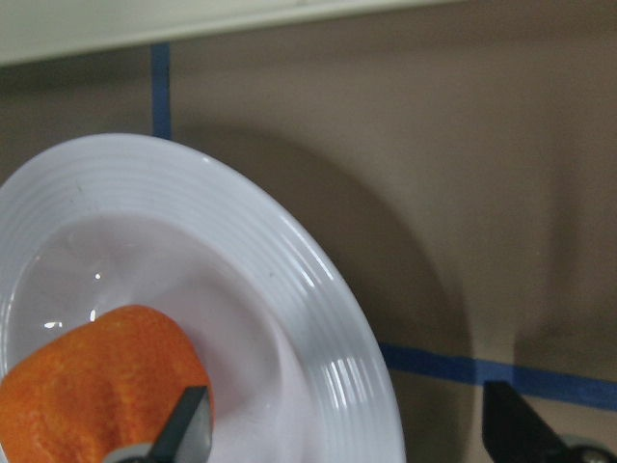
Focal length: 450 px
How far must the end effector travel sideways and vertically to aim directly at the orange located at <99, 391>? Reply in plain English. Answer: Go 8.9 centimetres to the left and 0.1 centimetres up.
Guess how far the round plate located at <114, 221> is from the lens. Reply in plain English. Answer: Its depth is about 18.1 centimetres.
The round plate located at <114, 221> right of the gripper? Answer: No
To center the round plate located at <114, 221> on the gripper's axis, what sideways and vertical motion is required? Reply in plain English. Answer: The alignment correction needed for the round plate located at <114, 221> in gripper coordinates is 9.2 centimetres to the left and 6.1 centimetres up.
